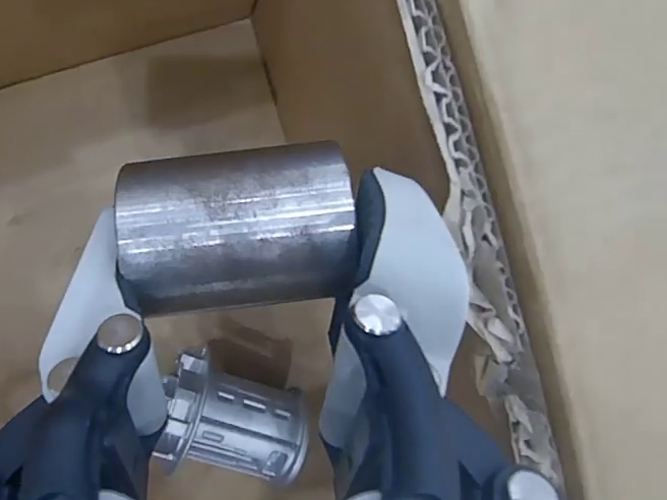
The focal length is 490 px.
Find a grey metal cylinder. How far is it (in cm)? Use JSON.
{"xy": [233, 227], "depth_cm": 10.3}
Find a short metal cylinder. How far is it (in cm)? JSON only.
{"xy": [238, 424], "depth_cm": 22.0}
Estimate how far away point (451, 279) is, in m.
0.092
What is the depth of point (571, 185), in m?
0.103
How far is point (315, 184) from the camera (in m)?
0.106
